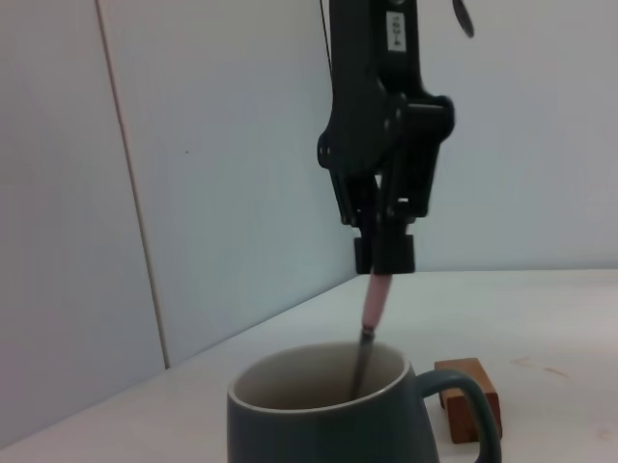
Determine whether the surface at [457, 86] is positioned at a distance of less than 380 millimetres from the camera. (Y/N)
N.
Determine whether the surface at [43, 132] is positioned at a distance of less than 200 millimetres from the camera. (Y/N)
N.
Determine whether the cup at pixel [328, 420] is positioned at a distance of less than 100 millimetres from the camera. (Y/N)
N.
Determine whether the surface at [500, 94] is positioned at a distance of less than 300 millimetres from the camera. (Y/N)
N.
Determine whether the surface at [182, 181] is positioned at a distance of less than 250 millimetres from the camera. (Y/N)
N.
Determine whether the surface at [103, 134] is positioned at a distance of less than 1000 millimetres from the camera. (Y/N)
Y.
